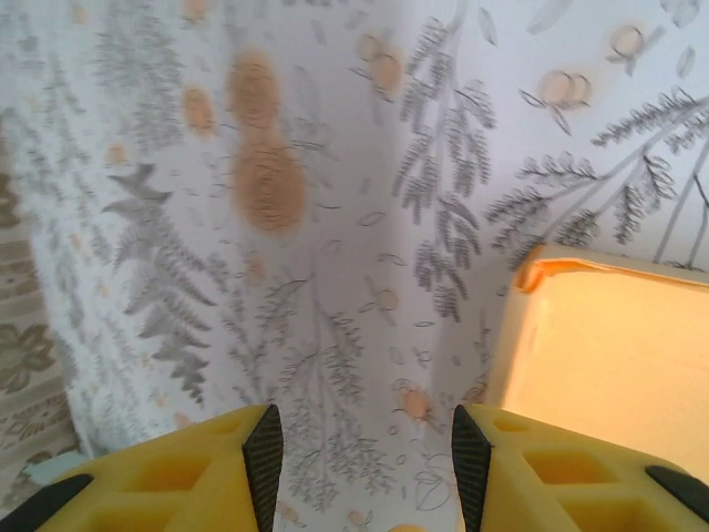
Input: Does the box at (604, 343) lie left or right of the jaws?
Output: Right.
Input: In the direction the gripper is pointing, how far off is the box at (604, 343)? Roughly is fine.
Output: About 48 mm.
